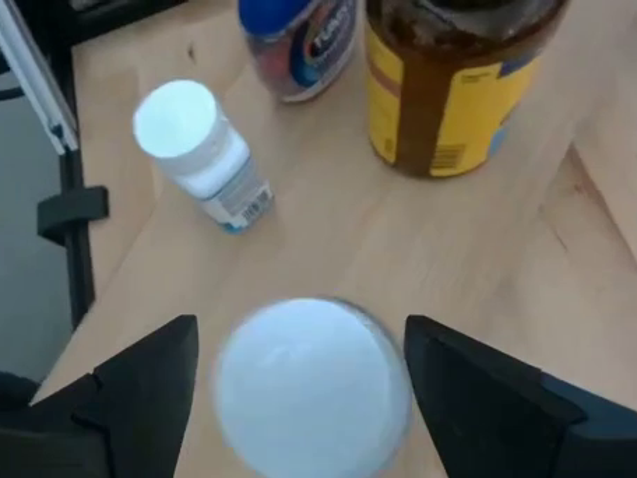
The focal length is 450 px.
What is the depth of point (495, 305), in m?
0.264
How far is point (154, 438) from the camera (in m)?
0.075
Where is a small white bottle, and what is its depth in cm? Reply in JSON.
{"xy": [185, 132], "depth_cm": 19.5}
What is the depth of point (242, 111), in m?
0.290
